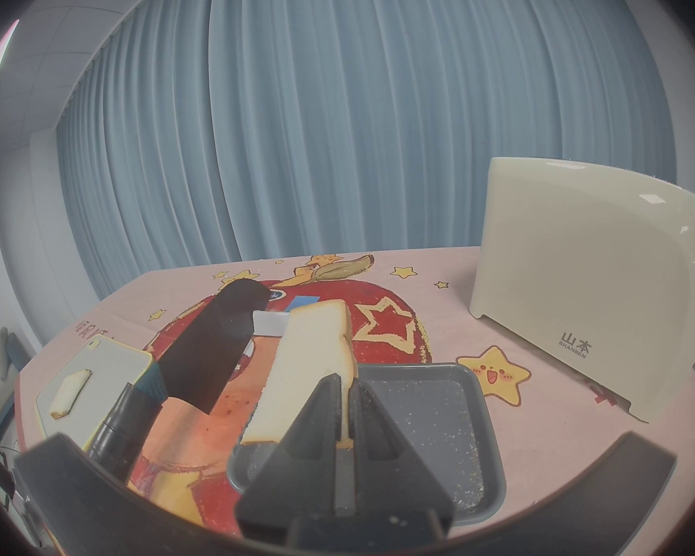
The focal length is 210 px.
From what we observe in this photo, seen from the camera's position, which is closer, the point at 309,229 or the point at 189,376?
the point at 189,376

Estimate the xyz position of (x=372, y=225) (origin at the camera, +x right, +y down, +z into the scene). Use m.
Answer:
(0.110, -0.228, 0.884)

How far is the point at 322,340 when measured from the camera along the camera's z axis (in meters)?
0.103

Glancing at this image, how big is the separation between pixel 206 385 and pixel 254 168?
0.956 metres

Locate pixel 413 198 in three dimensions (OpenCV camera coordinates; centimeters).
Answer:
(27.8, -33.4, 81.0)

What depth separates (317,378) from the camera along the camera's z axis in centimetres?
8.8

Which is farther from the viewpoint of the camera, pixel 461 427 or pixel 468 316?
pixel 468 316

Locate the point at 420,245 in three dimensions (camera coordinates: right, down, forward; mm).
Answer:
(333, -148, 902)

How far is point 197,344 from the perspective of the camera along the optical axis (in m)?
0.140

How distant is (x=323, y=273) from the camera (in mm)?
353

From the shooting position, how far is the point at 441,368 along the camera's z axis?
142 mm

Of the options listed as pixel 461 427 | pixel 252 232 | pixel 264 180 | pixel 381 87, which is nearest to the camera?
pixel 461 427

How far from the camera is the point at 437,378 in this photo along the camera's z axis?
141mm

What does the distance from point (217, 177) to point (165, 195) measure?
488 millimetres

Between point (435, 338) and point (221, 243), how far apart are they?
1.153 metres

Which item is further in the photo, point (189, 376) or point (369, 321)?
point (369, 321)

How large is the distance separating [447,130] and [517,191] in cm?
77.7

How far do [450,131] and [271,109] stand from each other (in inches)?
29.70

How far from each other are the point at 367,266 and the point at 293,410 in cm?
29.4

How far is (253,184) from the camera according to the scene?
0.873 metres

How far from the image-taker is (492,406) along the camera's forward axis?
11.5 cm

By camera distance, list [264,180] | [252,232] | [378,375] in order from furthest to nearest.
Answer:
[252,232] > [264,180] > [378,375]

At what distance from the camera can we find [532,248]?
12.8cm
